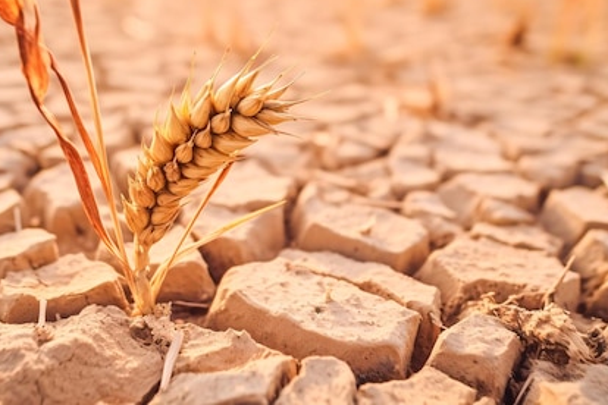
More than 18 centimeters between the camera and the cracked mud block at pixel (316, 317)? -> yes
Relative to the dried leaf at pixel (34, 55), how far back does point (438, 275) sit? Tell me briefly. -> 10.8 centimeters more distance.
What's the z-distance of point (75, 244) from the camera? Tell me briefly. -> About 38.5 centimeters from the camera.
Can you estimate how far the dried leaf at pixel (34, 55) is from the cracked mud block at pixel (316, 317)? Tell me briefly. -> It's about 16.2 centimeters.
For my depth test, please say which of point (218, 150) and point (38, 257) is the farther object. Tell me briefly. -> That's point (38, 257).
